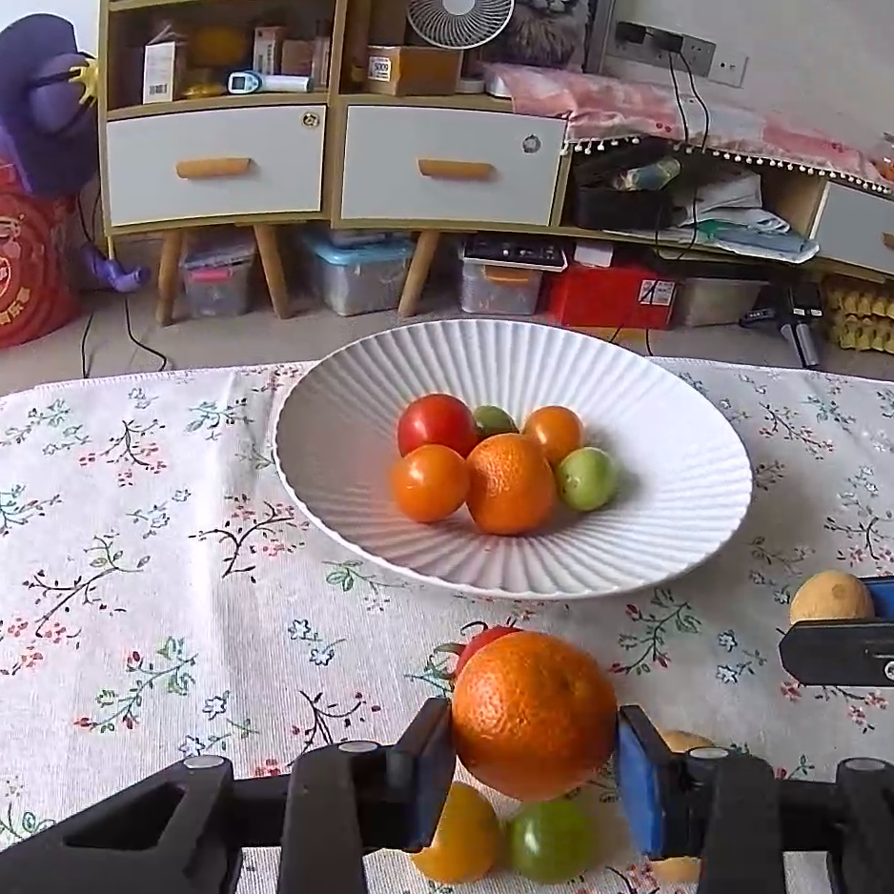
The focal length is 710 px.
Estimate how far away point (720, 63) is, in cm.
118.7
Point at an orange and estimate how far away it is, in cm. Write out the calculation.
Location: (535, 709)
Opposite edges: (534, 632), (534, 801)
Apparent size = 801 − 632 = 169 px
Actual size ≈ 3.6 cm
Distance = focal length × actual size ÷ apparent size = 710 × 3.6 ÷ 169 = 15.1 cm
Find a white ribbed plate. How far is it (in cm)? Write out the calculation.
Location: (683, 498)
Opposite edges: (274, 424), (750, 495)
Apparent size = √((750 − 274)² + (495 − 424)²) = 481 px
Actual size ≈ 20.0 cm
Distance = focal length × actual size ÷ apparent size = 710 × 20.0 ÷ 481 = 29.5 cm
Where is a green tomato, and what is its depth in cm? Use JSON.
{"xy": [551, 838], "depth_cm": 18.9}
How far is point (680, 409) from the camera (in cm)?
34.1
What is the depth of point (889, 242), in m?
1.249
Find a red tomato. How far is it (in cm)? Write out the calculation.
Location: (435, 420)
Opposite edges: (397, 424), (475, 425)
Apparent size = √((475 − 397)² + (425 − 424)²) = 78 px
Actual size ≈ 3.3 cm
Distance = focal length × actual size ÷ apparent size = 710 × 3.3 ÷ 78 = 30.0 cm
